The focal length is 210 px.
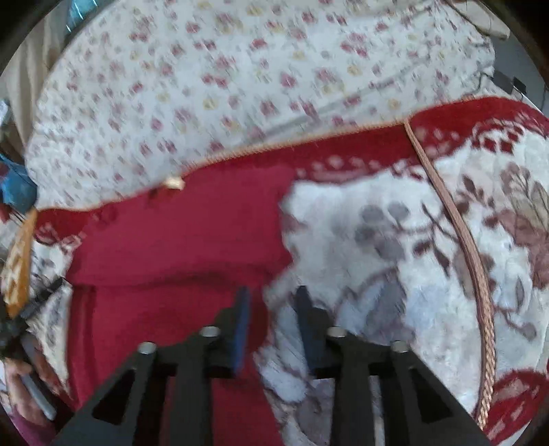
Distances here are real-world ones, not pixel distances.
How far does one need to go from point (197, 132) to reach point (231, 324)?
1.177ft

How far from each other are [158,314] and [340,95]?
1.306ft

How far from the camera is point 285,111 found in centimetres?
30.7

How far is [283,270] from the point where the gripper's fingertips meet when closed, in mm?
62

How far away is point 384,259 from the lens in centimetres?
17.0

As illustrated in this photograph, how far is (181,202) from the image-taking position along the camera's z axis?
26.2 centimetres

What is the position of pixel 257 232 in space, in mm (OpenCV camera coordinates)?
(-12, -4, 187)

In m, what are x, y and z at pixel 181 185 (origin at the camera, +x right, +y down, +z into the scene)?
(-0.153, -0.086, 0.330)

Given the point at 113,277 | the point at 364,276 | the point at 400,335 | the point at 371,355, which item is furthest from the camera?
the point at 113,277

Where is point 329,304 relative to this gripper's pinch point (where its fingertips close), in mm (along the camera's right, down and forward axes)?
(47, 20, 33)

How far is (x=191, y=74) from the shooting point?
0.936 feet

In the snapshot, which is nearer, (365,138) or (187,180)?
(365,138)

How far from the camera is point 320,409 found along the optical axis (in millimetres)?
117

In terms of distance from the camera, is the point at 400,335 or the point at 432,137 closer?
the point at 400,335

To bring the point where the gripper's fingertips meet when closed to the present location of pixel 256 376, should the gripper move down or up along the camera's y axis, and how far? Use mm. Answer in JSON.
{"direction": "down", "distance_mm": 73}

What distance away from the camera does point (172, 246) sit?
0.670 feet

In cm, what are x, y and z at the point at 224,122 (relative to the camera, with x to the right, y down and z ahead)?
(-8.0, -19.9, 32.4)

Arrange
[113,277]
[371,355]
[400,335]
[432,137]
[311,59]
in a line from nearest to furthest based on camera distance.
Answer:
[371,355] < [400,335] < [113,277] < [432,137] < [311,59]

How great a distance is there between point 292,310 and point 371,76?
38.5cm

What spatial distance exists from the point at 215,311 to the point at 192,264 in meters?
0.053

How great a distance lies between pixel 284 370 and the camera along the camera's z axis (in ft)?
0.460

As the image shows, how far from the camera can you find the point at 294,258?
0.649ft

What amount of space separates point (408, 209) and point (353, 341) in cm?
19.1

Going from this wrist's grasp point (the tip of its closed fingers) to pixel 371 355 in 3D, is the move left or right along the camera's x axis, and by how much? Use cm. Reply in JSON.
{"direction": "right", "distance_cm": 3.6}

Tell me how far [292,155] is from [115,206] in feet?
1.209

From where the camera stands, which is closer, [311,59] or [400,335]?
[400,335]

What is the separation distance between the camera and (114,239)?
0.240 metres
